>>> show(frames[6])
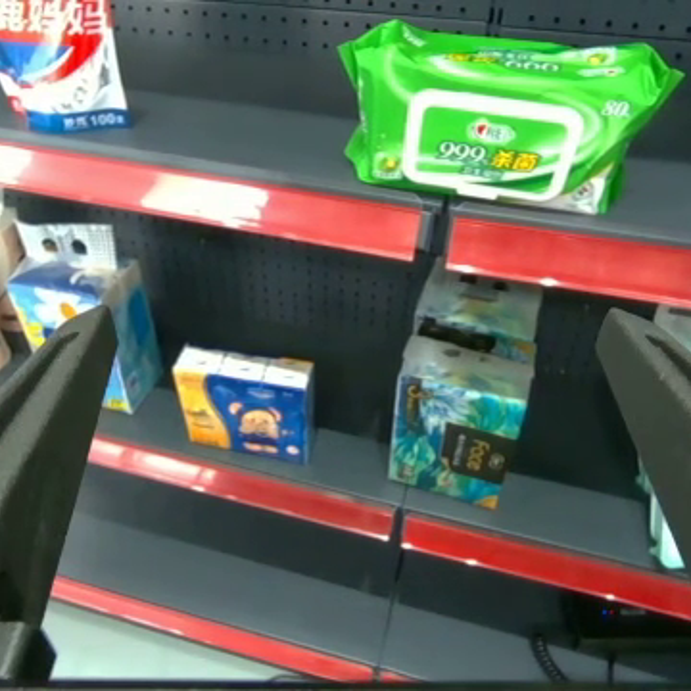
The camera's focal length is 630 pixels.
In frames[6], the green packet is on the right.
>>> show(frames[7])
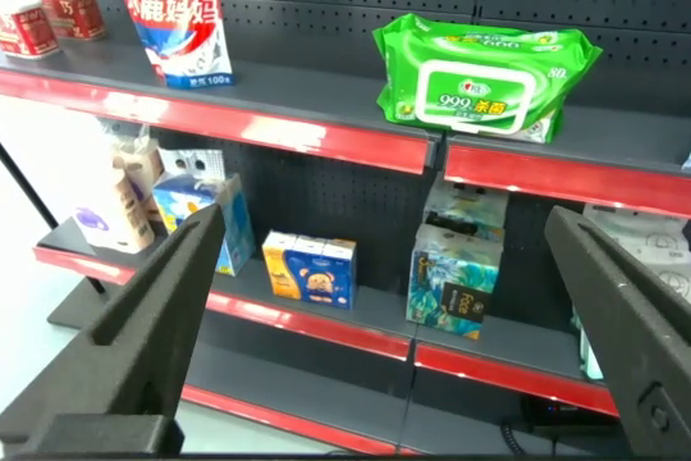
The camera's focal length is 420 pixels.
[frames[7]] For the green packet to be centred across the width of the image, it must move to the left.
